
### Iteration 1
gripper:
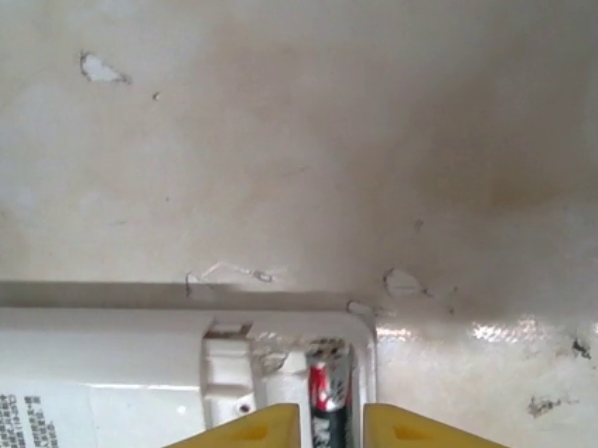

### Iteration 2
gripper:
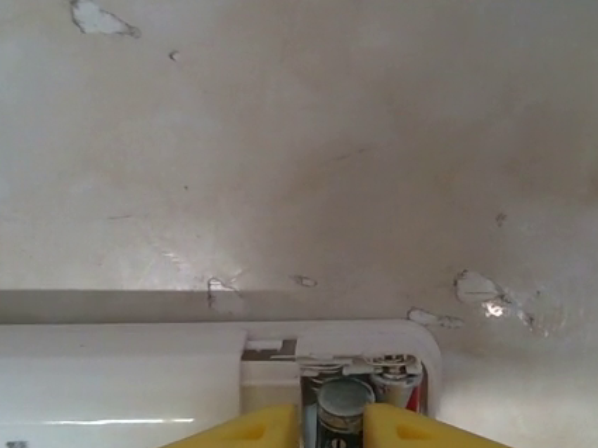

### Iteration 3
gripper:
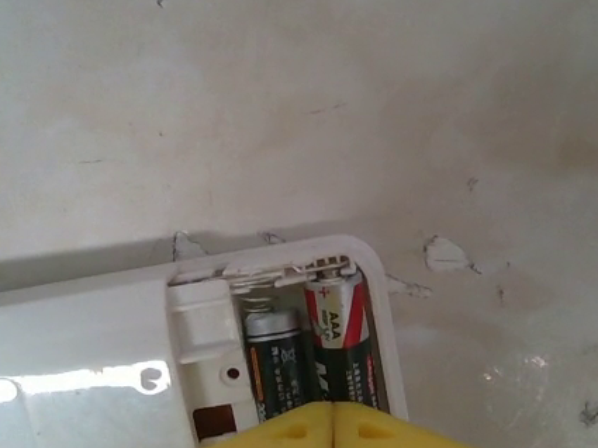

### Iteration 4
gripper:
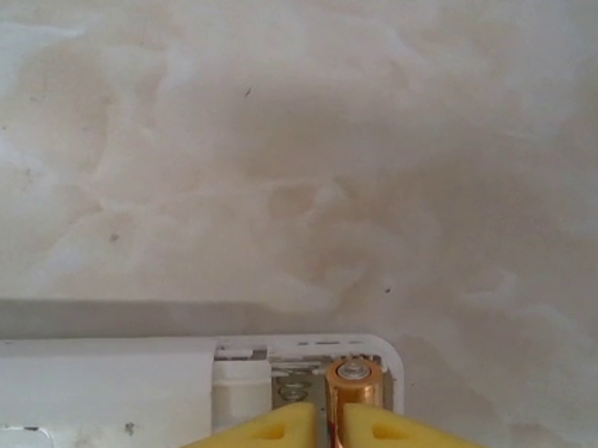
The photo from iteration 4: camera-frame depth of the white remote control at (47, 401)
Approximately 96 millimetres.
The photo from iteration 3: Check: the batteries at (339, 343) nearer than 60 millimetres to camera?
No.
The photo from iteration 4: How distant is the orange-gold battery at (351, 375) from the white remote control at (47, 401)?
Approximately 52 millimetres.
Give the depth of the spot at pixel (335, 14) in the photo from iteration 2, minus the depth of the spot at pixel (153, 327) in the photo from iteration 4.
-22 millimetres.
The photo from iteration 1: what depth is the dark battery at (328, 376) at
Approximately 118 millimetres.
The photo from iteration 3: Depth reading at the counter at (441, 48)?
Approximately 95 millimetres.
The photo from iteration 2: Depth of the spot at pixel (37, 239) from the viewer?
Approximately 108 millimetres.
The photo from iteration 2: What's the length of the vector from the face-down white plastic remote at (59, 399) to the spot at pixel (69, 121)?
Approximately 49 millimetres.
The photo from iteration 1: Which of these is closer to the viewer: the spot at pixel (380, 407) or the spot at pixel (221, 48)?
The spot at pixel (380, 407).
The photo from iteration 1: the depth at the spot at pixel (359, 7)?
Approximately 110 millimetres.
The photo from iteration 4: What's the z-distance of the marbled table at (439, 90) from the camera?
Approximately 113 millimetres.
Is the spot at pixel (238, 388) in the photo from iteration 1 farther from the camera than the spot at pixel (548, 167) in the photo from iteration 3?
Yes.
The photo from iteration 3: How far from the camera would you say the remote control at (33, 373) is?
Approximately 93 millimetres.
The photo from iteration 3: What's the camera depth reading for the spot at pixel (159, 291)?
Approximately 93 millimetres.
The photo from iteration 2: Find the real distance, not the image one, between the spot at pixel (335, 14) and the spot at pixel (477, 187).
Approximately 38 millimetres.
